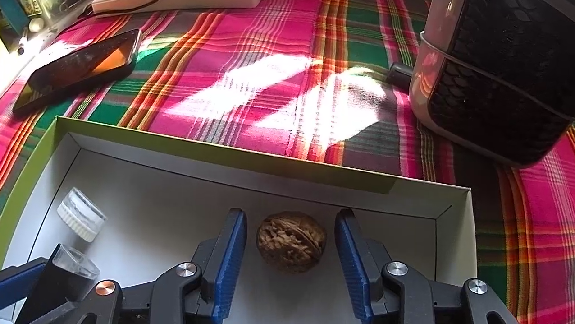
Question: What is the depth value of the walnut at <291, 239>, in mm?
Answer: I'd estimate 107 mm.

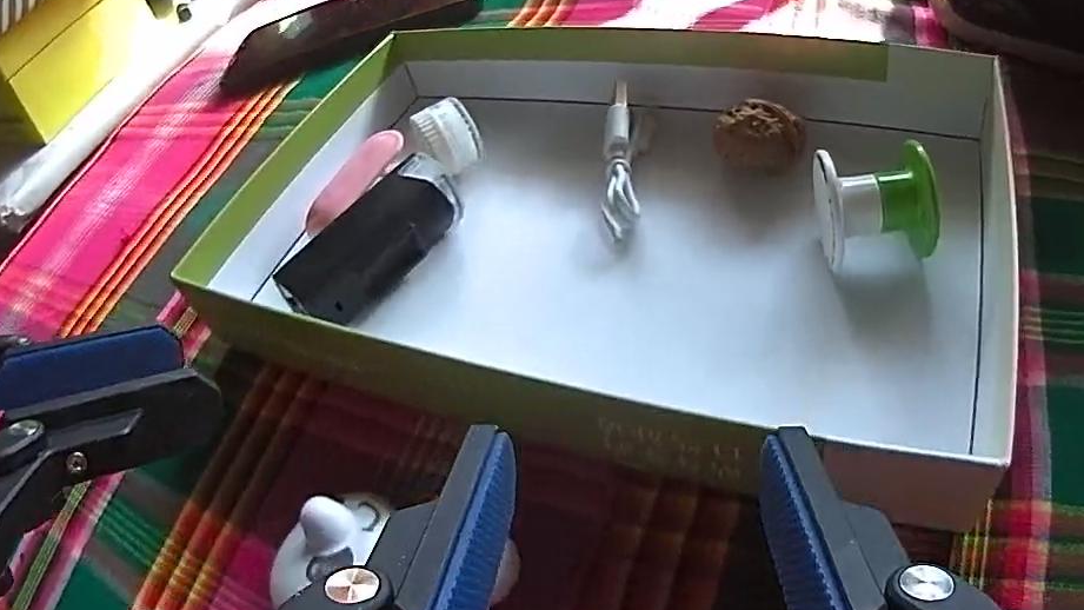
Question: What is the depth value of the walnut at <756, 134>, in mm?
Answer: I'd estimate 220 mm.

